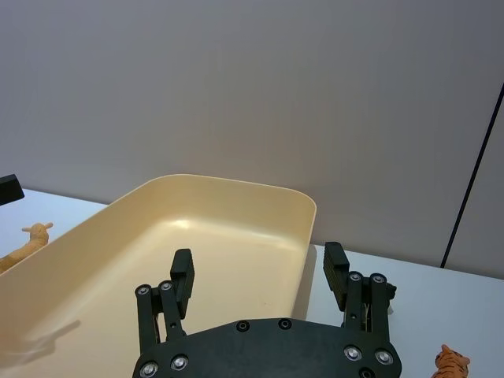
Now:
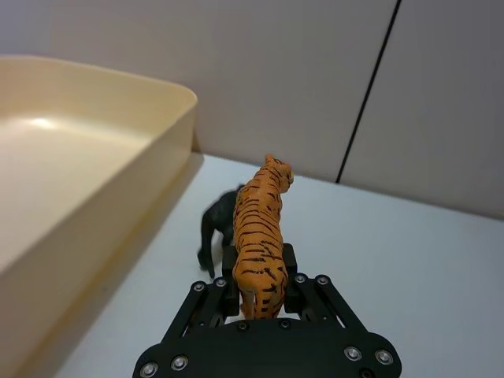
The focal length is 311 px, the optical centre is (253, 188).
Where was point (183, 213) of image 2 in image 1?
[317, 308]
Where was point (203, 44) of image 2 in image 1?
[316, 157]
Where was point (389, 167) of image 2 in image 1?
[496, 253]
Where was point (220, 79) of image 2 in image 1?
[329, 183]
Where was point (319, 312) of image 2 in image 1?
on the gripper
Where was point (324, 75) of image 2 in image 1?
[425, 178]
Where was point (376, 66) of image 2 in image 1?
[476, 169]
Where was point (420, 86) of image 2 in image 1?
out of view
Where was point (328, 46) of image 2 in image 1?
[429, 154]
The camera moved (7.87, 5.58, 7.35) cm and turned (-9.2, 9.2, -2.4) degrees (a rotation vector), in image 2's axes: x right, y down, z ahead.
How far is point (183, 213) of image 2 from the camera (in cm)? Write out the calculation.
Same point in image 1: (317, 308)
Lens distortion: small
With the camera's turn undone = (317, 308) rotated by (9.2, -9.2, 2.4) degrees = (261, 253)
Shift in x = 261 − 183 = 78 px
Pixels from centre = 261 − 253 = 8 px
Depth = (focal length × move right − pixels from centre × move ahead) ÷ shift = (311 × 7.87 − 8 × 7.35) ÷ 78 = (2447.57 − 58.8) ÷ 78 = 2388.77 ÷ 78 = 30.6 cm
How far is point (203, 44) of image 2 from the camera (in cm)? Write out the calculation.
Same point in image 1: (316, 157)
Lens distortion: small
With the camera's turn undone = (316, 157) rotated by (9.2, -9.2, 2.4) degrees = (268, 108)
Shift in x = 268 − 203 = 65 px
Pixels from centre = 268 − 253 = 15 px
Depth = (focal length × move right − pixels from centre × move ahead) ÷ shift = (311 × 7.87 − 15 × 7.35) ÷ 65 = (2447.57 − 110.25) ÷ 65 = 2337.32 ÷ 65 = 36.0 cm
